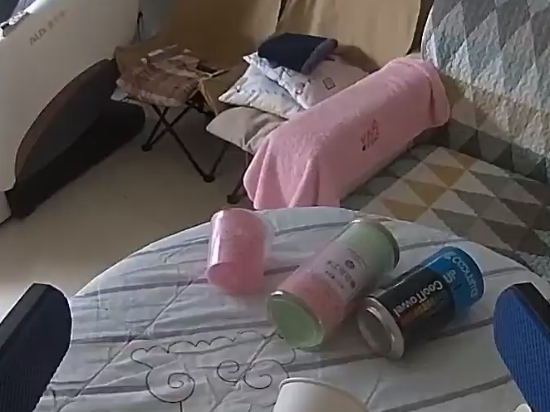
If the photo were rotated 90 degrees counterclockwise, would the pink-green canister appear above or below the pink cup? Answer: above
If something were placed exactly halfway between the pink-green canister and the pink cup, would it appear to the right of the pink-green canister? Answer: no
